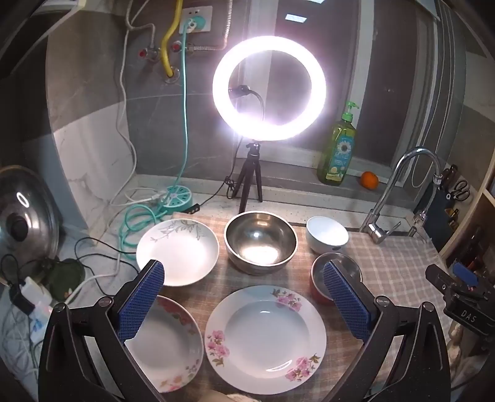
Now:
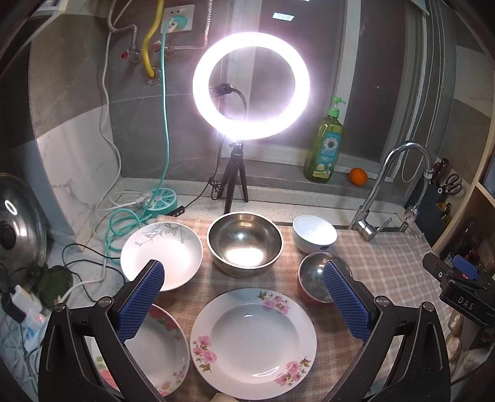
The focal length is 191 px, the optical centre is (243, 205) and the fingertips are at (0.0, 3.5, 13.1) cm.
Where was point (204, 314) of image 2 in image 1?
[219, 310]
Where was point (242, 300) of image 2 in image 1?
[256, 296]
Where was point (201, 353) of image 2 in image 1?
[215, 348]
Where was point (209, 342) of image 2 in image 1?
[223, 337]
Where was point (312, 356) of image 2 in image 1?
[322, 353]
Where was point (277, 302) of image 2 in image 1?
[290, 300]
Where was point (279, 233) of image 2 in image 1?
[294, 233]
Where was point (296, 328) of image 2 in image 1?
[307, 325]
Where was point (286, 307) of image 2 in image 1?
[298, 304]
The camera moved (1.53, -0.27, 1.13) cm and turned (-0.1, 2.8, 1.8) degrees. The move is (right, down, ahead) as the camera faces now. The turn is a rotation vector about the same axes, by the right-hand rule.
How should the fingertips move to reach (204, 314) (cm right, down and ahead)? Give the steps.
Match in image 1: (219, 310)
Lens distortion: too large to triangulate
Estimated depth ≈ 27.1 cm
Right of the camera ≈ -6.4 cm
Down from the camera ≈ 17.8 cm
Offset = (right, down, depth) - fingertips = (-6.4, 17.8, 27.1) - (0.0, 3.5, 13.1) = (-6.4, 14.3, 14.0) cm
Between the fingers? no
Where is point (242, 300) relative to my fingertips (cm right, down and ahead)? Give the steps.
Match in image 1: (256, 296)
Lens distortion: small
Without the rotation = (256, 296) rotated by (0.1, -2.8, -1.8) degrees = (249, 295)
Shift in x = 249 - 242 = 7 px, too small to triangulate
Estimated depth ≈ 30.3 cm
Right of the camera ≈ -0.3 cm
Down from the camera ≈ 16.4 cm
Offset = (right, down, depth) - fingertips = (-0.3, 16.4, 30.3) - (0.0, 3.5, 13.1) = (-0.3, 12.9, 17.2) cm
Between the fingers? no
